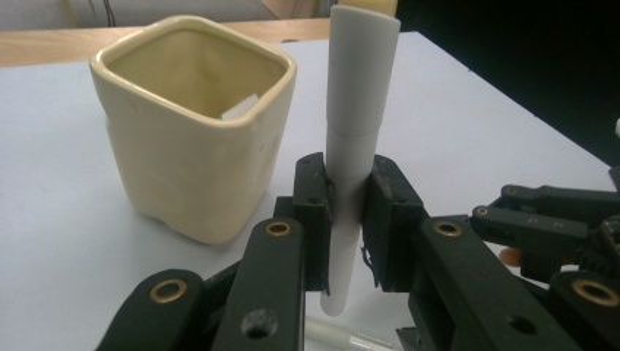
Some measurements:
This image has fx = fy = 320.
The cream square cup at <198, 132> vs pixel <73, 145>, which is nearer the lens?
cream square cup at <198, 132>
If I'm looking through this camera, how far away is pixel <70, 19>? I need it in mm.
1259
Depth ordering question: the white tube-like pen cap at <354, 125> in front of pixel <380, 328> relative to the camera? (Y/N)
Y
